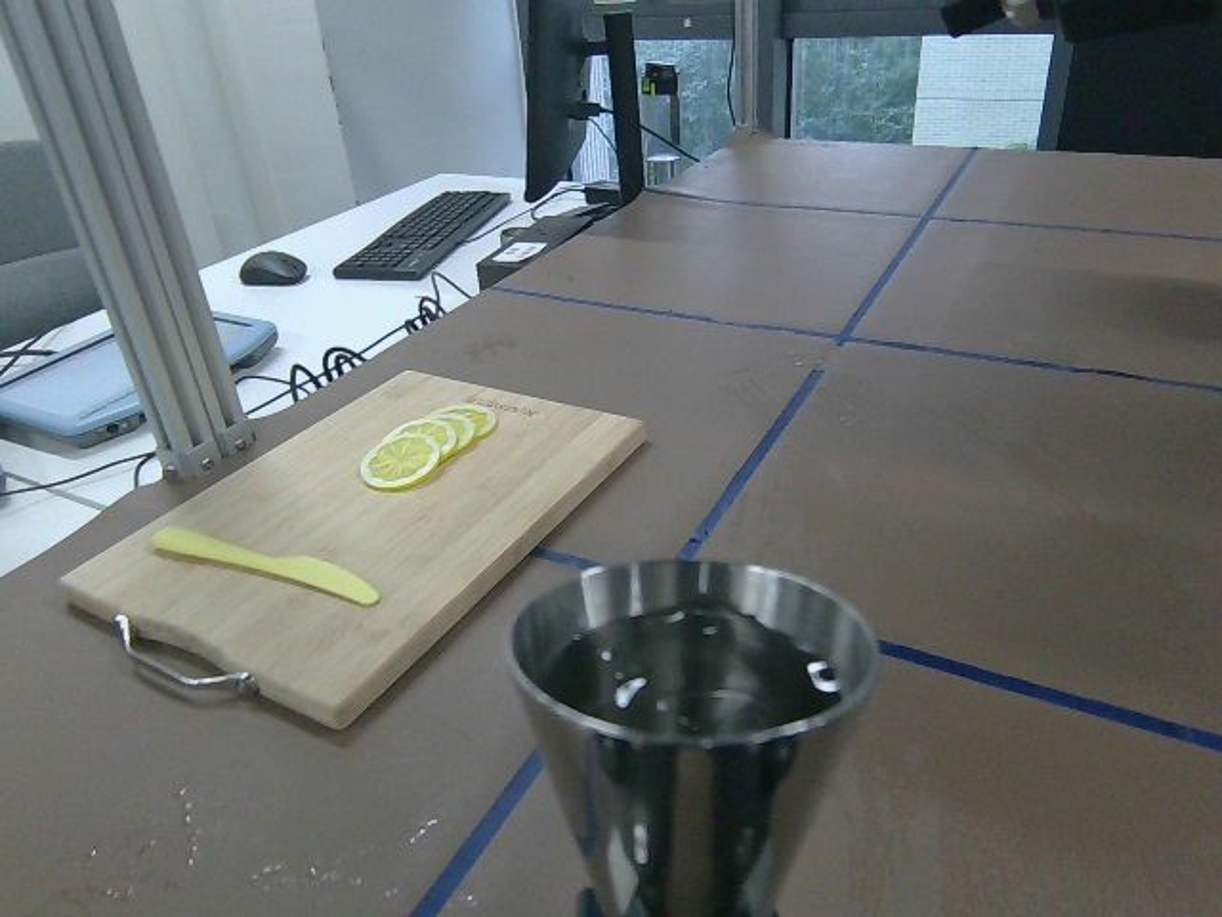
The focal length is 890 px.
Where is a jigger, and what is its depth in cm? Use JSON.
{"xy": [692, 700], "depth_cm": 16.3}
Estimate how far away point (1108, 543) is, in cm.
54.1
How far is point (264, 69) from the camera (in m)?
2.405
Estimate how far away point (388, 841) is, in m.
0.394
